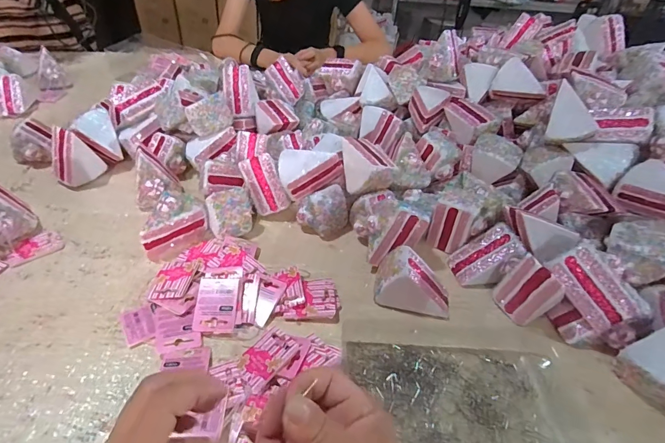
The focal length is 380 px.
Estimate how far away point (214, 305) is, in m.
0.42
